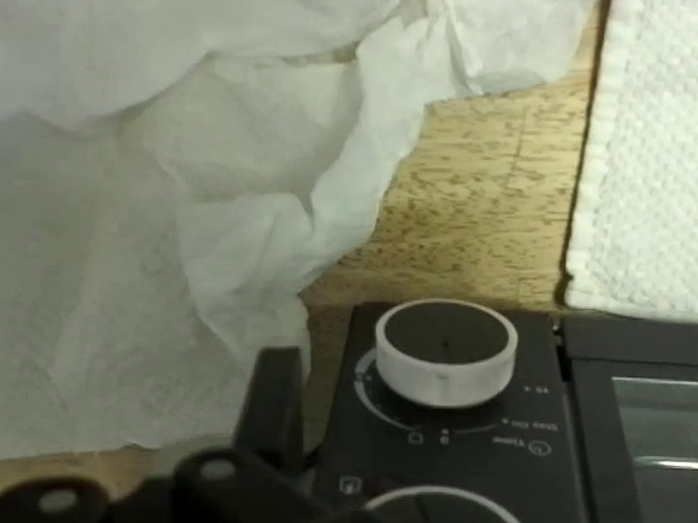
Query: How much is the width of the bottom dial (mm)? Answer 'NOT_FOUND' if you can't see it.
Result: The physical width of the bottom dial comes out to 41 mm.
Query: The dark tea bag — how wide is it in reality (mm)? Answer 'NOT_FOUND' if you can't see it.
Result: NOT_FOUND
